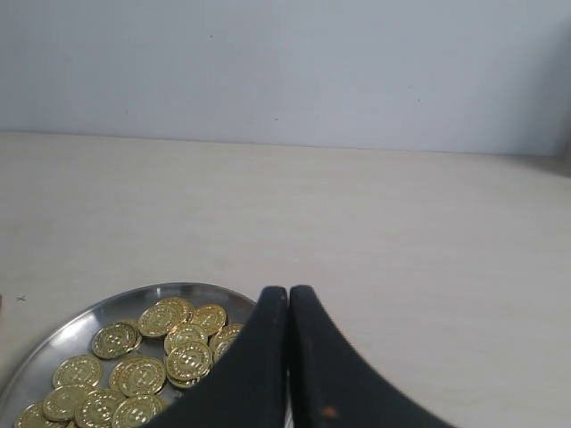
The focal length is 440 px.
Tell me how much more distant the surface at x=126, y=139 is than the surface at x=513, y=242. approx. 0.239m
Tell me how much more distant the surface at x=129, y=56 is than the surface at x=208, y=288. approx. 0.262m
Tell me how much more distant the surface at x=423, y=111 is than the shiny round metal plate seen at x=62, y=335. approx. 0.298m
Tell me how much more distant the surface at x=22, y=280 is than the surface at x=138, y=411. approx. 0.129m
Estimate, in the real 3D scene, the distance from the surface at x=423, y=111 to the shiny round metal plate seen at x=62, y=335. approx. 0.535m
Any idea how far the surface at x=513, y=242 is from the surface at x=138, y=411? approx. 0.401m
